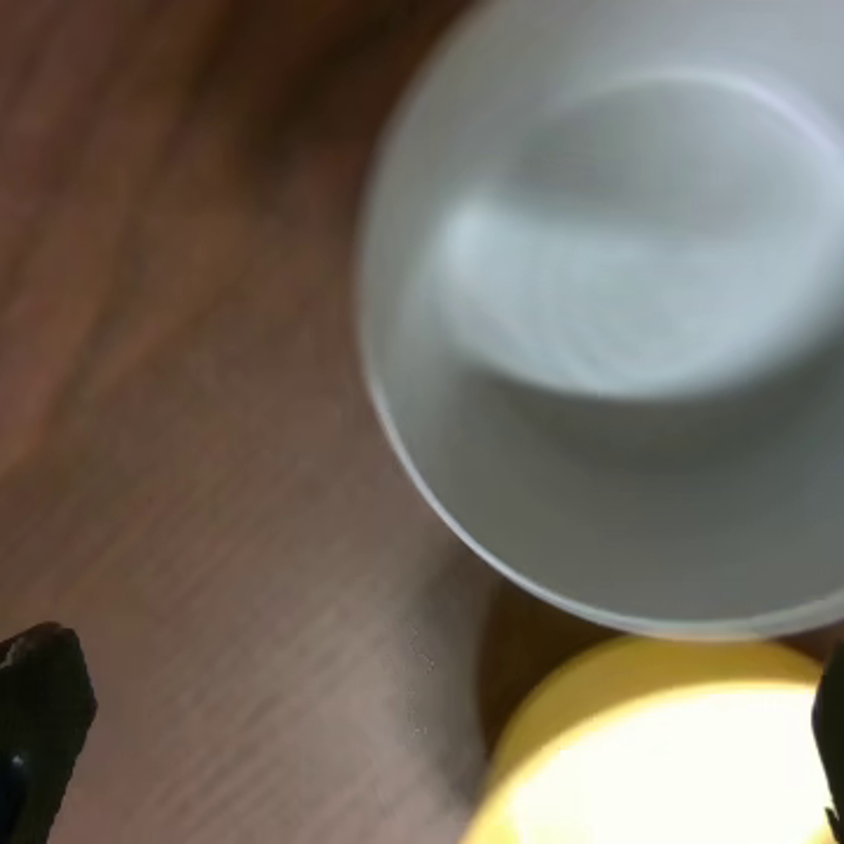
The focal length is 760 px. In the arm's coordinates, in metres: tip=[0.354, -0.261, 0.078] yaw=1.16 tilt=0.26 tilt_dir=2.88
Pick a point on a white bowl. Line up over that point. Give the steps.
White bowl: at (737, 261)
Spot straight below the gripper: (456, 505)
Error right in the image ≈ 0.060 m
Error up in the image ≈ 0.057 m
Image right, in the arm's axes = (cos(yaw), sin(yaw)) = (cos(1.16), sin(1.16)) = (0.399, 0.917)
Image up, in the arm's axes = (-sin(yaw), cos(yaw)) = (-0.917, 0.399)
Move = error right * image right + error up * image up = 0.060 * (0.399, 0.917) + 0.057 * (-0.917, 0.399) = (-0.028, 0.078) m
New position = tip + move = (0.354, -0.261) + (-0.028, 0.078) = (0.326, -0.183) m
Length of the move = sqrt((-0.028)^2 + 0.078^2) = 0.083 m
Lined up before moving (within 0.02 m)? 0.083 >= 0.02, so no
